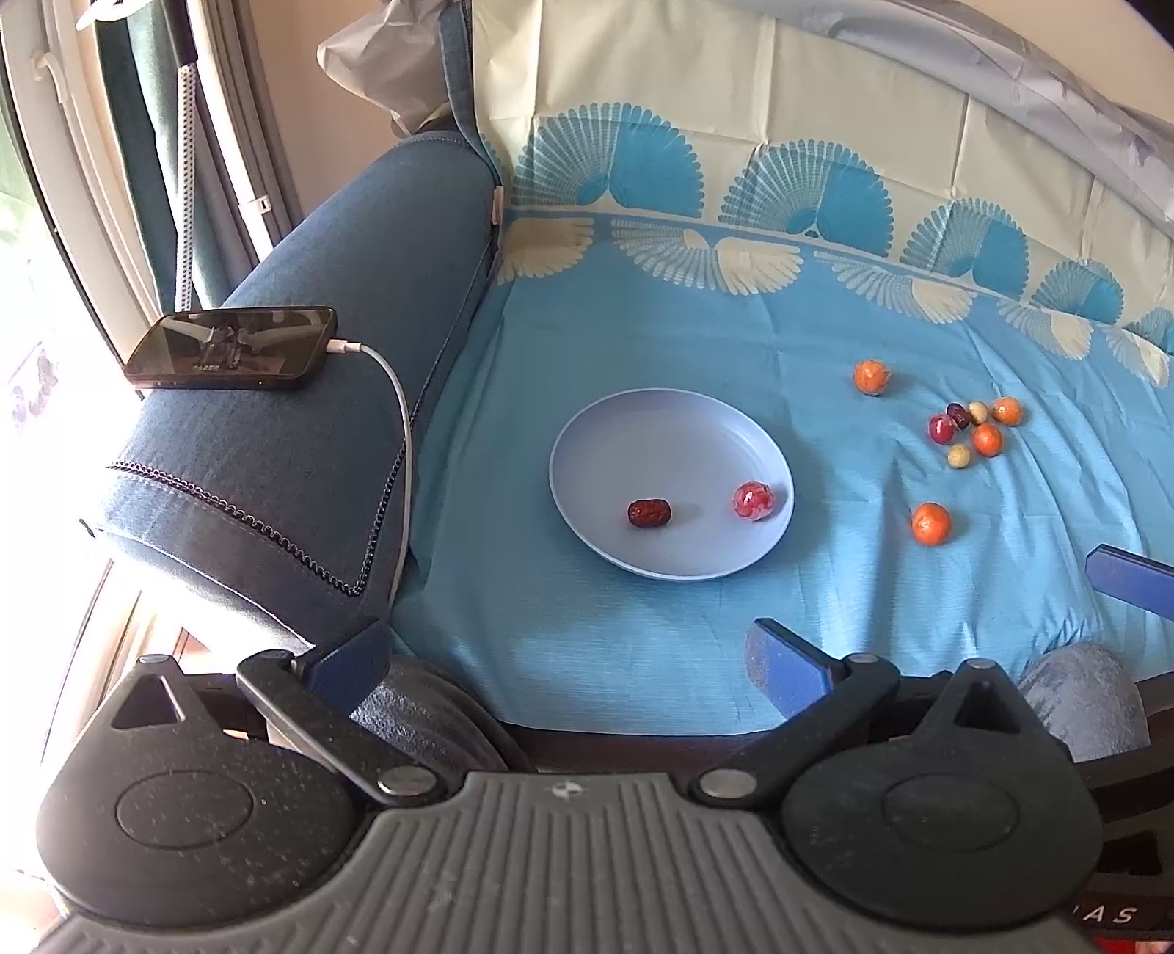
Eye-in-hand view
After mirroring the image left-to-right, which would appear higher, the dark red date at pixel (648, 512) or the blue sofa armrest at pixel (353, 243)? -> the blue sofa armrest
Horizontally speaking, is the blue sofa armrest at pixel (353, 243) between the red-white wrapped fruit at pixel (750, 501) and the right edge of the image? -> no
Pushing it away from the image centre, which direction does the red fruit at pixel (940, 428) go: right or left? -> right
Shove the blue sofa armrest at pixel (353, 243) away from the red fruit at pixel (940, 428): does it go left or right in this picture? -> left
